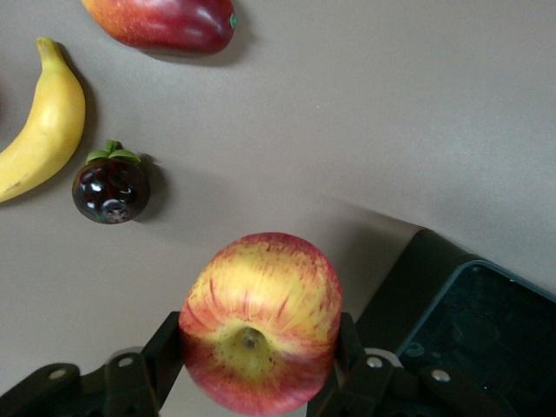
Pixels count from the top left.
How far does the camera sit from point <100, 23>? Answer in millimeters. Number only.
250
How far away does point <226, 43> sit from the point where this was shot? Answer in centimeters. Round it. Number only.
26
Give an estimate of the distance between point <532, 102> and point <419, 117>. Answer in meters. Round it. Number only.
0.09
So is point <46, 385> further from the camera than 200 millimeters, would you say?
No
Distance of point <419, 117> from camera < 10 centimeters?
No
